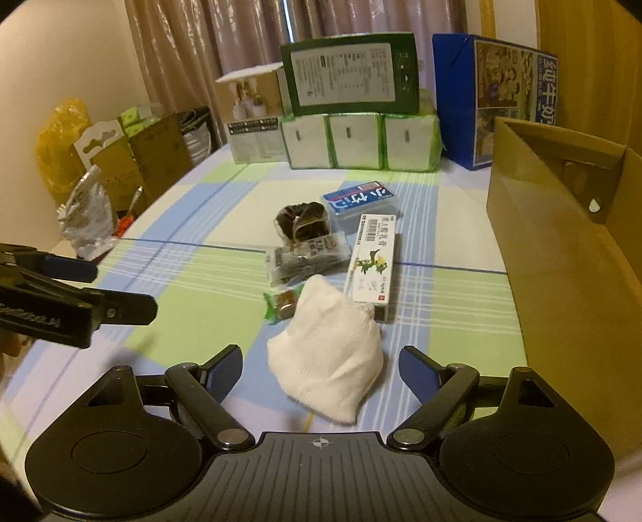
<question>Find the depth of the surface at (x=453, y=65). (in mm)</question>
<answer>About 344 millimetres.</answer>
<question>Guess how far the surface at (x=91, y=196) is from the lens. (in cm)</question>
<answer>About 88.6 centimetres.</answer>
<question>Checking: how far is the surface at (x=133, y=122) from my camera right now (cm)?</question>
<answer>110.8 centimetres, roughly.</answer>
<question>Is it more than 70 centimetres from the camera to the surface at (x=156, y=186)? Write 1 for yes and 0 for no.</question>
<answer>1</answer>
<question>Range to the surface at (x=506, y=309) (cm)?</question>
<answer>Estimated at 24.0 centimetres.</answer>
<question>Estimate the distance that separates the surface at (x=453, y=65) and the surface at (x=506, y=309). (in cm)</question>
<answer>About 37.4 centimetres, straight-line.</answer>
